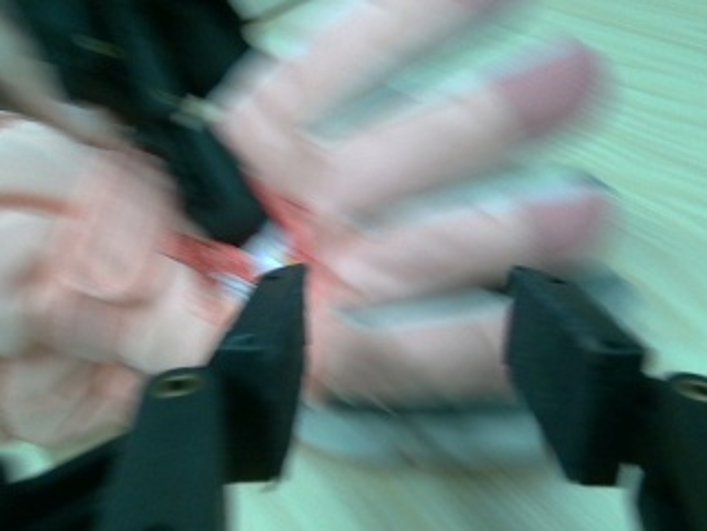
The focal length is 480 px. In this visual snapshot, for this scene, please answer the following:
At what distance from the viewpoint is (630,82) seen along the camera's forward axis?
23.8cm

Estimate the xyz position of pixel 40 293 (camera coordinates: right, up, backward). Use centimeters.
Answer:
(-8.1, -0.7, -12.5)

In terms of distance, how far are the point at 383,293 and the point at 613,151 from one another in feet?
0.526

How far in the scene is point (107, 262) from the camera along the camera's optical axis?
13.1cm

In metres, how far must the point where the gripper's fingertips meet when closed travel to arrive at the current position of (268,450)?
0.051

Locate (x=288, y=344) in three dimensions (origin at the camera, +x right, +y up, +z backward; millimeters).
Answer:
(-10, -13, -77)

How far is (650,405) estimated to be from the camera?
0.066 meters

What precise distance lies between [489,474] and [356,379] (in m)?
0.060

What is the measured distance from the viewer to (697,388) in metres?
0.065

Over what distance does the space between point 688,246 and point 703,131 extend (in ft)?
0.229

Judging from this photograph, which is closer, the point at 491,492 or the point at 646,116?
the point at 491,492

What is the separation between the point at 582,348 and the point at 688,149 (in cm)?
18.9

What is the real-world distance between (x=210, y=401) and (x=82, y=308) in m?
0.086

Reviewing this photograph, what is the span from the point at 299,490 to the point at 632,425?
10.8 cm

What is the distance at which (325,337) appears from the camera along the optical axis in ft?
0.363

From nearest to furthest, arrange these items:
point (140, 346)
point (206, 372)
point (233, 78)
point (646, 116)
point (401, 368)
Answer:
point (206, 372) < point (401, 368) < point (140, 346) < point (233, 78) < point (646, 116)

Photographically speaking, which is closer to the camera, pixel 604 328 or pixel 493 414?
pixel 604 328

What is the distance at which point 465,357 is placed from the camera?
0.105m

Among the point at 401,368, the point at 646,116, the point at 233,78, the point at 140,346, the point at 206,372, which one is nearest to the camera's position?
the point at 206,372

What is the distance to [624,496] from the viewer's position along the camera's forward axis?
0.425 feet

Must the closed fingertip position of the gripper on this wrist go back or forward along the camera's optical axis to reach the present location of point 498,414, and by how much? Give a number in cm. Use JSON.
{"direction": "forward", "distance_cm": 2.8}

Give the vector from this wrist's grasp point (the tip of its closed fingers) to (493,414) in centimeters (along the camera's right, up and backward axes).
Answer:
(3.1, -3.7, -2.8)

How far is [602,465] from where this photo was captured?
7.1cm

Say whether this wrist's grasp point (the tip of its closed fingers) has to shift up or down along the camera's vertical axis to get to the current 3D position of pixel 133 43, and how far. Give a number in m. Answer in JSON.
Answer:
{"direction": "up", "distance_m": 0.072}

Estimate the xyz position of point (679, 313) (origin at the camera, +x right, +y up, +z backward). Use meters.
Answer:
(0.112, -0.016, -0.162)

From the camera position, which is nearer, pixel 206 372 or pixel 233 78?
pixel 206 372

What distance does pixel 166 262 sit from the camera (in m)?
0.137
